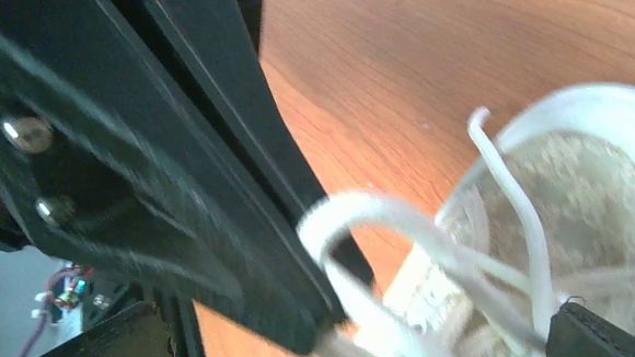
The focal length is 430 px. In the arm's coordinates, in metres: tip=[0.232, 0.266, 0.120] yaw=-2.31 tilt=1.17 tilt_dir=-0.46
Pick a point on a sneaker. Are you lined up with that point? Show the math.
Sneaker: at (602, 158)
Spot straight below the gripper: (355, 326)
Error right in the picture ≈ 0.060 m
Error up in the picture ≈ 0.060 m
Picture right, in the arm's axes = (cos(yaw), sin(yaw)) = (cos(-2.31), sin(-2.31)) = (-0.674, -0.739)
Picture up, in the arm's axes = (-sin(yaw), cos(yaw)) = (0.739, -0.674)
Move = error right × picture right + error up × picture up = 0.060 × (-0.674, -0.739) + 0.060 × (0.739, -0.674) = (0.004, -0.085) m
New position = tip + move = (0.232, 0.266) + (0.004, -0.085) = (0.236, 0.181) m
Length of the move = √(0.004² + (-0.085)²) = 0.085 m
Lined up (within 0.02 m)? 0.085 ≥ 0.02, so no
